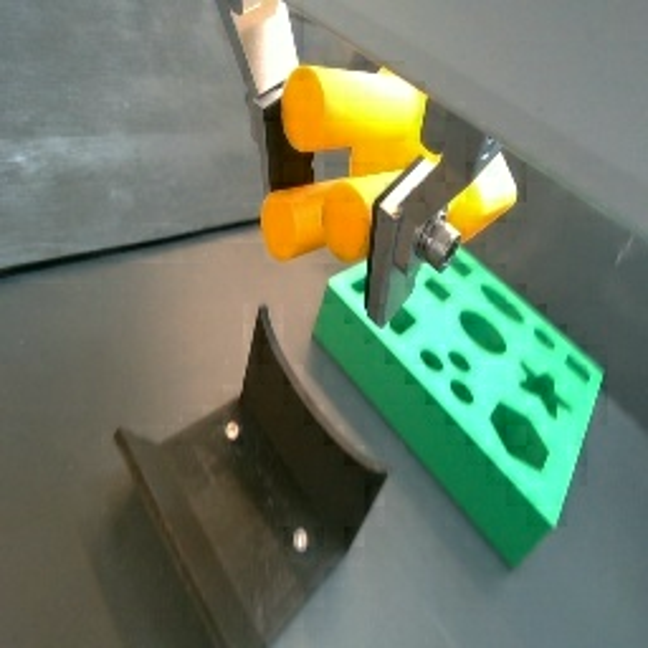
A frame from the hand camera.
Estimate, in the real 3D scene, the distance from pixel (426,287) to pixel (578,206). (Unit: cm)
24.5 cm
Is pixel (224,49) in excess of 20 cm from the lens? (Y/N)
Y
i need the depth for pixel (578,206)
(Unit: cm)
50.8 cm
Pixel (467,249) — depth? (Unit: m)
0.604 m
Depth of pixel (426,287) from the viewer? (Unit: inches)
17.1 in
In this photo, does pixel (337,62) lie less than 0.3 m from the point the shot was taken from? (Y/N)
N
